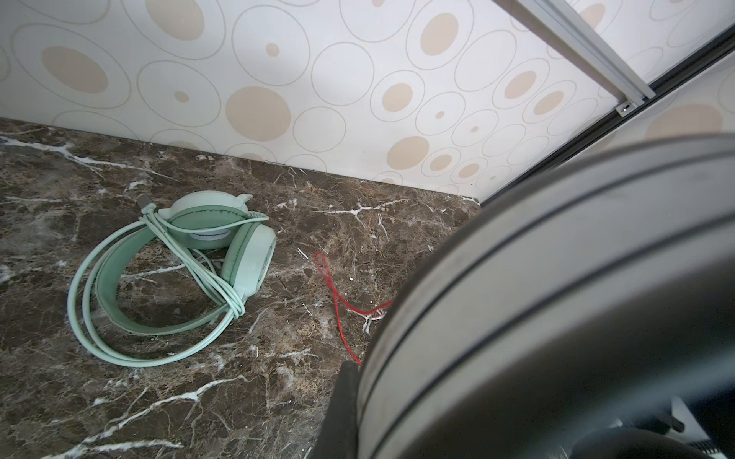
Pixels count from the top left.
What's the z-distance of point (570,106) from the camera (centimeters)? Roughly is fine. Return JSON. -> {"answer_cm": 59}
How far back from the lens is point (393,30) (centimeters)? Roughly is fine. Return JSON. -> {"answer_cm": 38}
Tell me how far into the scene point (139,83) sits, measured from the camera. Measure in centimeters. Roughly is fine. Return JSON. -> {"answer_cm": 36}
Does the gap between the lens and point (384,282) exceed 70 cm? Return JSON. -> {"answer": false}
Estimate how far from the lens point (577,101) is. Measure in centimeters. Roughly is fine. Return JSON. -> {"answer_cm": 58}
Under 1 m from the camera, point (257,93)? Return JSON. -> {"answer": true}
